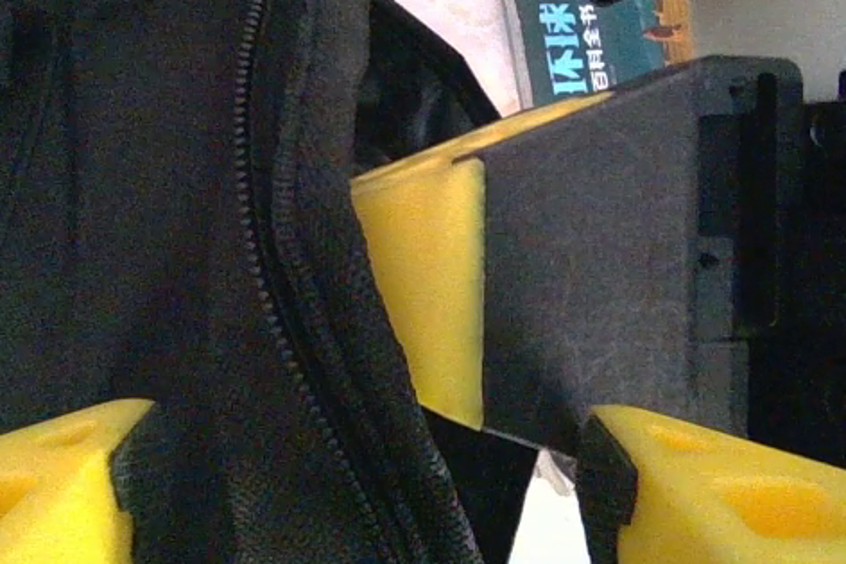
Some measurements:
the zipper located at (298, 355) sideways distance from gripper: 1.1 centimeters left
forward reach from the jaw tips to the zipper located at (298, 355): 1.5 centimeters
